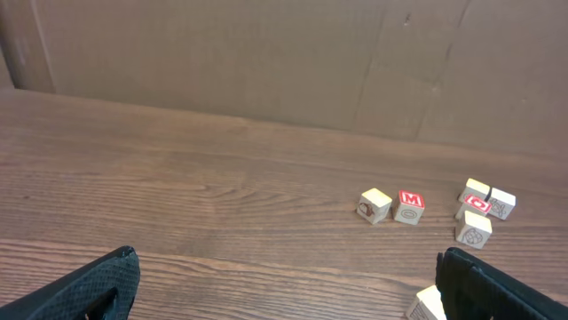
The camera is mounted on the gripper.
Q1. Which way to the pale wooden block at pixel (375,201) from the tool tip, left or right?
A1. Right

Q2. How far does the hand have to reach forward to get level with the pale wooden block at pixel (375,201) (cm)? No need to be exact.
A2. 24 centimeters

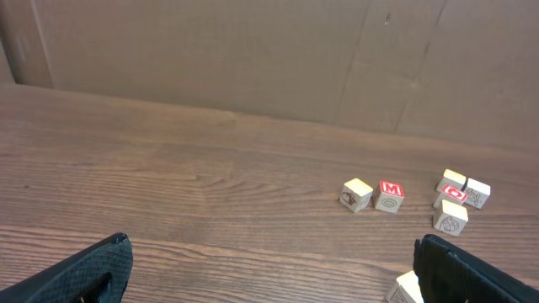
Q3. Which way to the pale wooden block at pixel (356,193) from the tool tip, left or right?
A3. Right

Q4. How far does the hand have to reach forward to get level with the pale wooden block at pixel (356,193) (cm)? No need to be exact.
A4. 23 centimeters

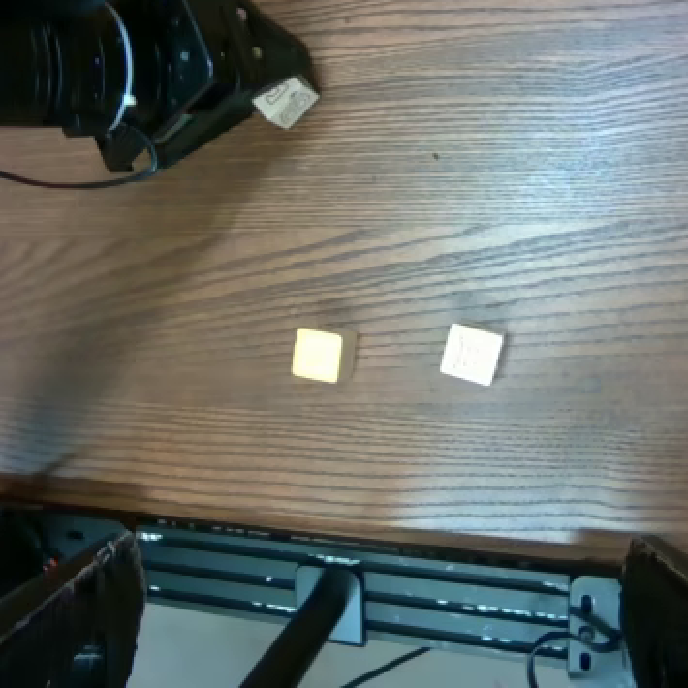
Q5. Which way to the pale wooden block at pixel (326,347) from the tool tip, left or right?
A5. Left

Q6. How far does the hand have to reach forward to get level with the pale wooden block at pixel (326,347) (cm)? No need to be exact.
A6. 27 centimeters

